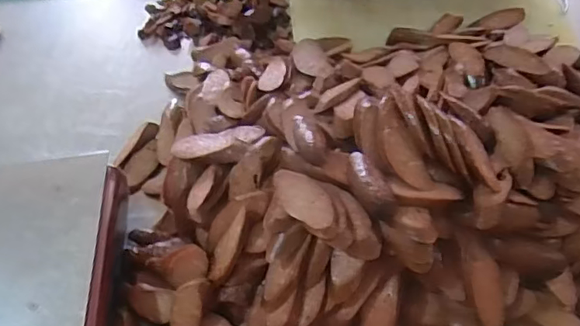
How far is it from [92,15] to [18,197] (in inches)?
19.29

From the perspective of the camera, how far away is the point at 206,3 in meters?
0.966

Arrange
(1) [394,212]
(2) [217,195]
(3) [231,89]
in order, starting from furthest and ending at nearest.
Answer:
(3) [231,89] > (2) [217,195] > (1) [394,212]

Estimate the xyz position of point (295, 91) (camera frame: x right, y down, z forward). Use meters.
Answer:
(0.009, -0.094, 0.735)

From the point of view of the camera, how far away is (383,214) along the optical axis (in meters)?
0.539

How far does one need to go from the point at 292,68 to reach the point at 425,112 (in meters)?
0.242

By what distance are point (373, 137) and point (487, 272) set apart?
186mm

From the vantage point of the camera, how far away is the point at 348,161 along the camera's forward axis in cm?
59.6

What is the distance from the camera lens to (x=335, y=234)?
549 millimetres

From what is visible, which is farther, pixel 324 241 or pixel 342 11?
pixel 342 11

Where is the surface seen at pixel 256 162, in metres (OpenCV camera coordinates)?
(-0.037, 0.000, 0.630)

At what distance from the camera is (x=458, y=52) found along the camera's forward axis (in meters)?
0.740

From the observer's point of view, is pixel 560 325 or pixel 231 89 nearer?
pixel 560 325

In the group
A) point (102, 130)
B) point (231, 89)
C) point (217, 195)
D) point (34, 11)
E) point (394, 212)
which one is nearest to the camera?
point (394, 212)

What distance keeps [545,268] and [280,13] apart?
623 mm

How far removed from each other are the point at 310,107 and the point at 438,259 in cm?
24.1

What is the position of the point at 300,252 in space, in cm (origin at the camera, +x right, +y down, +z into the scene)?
(1.1, 9.5, 57.7)

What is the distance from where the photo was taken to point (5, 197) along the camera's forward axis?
669 millimetres

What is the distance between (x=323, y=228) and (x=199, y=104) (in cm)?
31.9

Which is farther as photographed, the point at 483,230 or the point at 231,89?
the point at 231,89

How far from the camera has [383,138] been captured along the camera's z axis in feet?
1.899

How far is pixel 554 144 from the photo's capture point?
22.48 inches

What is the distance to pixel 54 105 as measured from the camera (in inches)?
35.84
